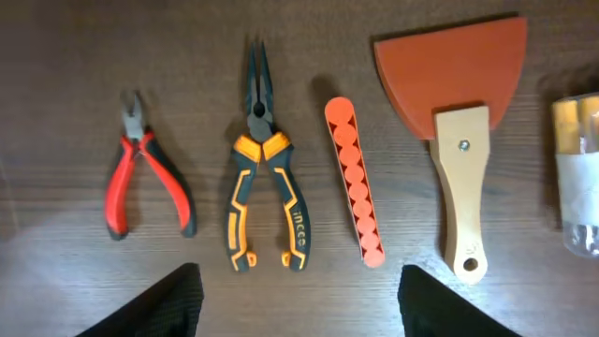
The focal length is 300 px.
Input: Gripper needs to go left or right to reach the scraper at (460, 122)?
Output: Right, no doubt.
